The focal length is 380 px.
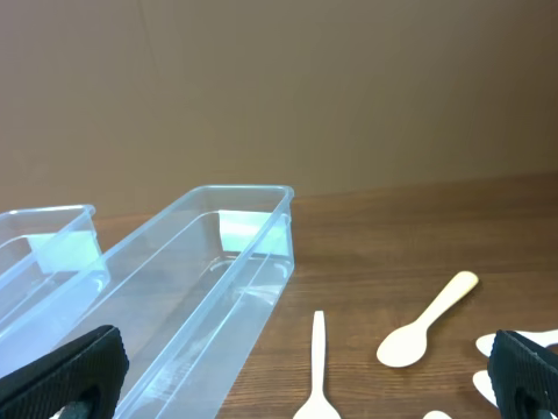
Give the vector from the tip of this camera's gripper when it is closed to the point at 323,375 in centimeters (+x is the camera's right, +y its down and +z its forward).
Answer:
(3.0, 9.9, 20.7)

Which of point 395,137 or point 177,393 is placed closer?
point 177,393

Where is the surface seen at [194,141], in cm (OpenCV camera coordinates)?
(-12.9, -10.5, 59.5)

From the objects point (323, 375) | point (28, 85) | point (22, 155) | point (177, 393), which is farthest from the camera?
point (22, 155)

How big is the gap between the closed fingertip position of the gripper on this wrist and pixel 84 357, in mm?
49

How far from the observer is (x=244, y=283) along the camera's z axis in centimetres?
31.8

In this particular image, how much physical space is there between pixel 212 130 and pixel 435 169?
35.9 cm

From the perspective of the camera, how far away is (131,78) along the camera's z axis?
555 mm

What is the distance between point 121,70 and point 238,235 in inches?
11.80

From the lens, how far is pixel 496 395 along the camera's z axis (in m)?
0.088

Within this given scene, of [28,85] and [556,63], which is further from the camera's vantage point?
[28,85]

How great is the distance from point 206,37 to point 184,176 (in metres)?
0.215

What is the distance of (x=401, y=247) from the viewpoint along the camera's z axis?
0.450m

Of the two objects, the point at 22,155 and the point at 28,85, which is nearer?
the point at 28,85

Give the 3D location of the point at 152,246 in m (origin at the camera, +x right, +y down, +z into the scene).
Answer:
(-0.126, 0.037, 0.390)

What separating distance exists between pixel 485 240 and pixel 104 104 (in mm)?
560

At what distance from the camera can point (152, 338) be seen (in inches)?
14.89

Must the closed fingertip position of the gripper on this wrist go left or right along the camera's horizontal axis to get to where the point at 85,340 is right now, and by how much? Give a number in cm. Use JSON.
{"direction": "left", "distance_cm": 4.9}

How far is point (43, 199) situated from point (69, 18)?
0.299m

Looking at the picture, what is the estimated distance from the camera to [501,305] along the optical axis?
1.110 feet

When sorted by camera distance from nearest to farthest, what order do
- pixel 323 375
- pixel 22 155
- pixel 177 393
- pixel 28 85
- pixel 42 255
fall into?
1. pixel 177 393
2. pixel 323 375
3. pixel 42 255
4. pixel 28 85
5. pixel 22 155

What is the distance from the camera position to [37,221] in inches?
18.69

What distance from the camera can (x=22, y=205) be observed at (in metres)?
0.668

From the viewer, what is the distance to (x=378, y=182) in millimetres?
609

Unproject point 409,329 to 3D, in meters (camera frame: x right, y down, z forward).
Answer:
(0.114, 0.104, 0.319)

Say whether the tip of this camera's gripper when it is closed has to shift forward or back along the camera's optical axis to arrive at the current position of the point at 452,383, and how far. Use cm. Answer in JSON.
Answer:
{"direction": "forward", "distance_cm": 18.2}

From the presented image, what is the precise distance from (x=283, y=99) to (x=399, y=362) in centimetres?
39.7
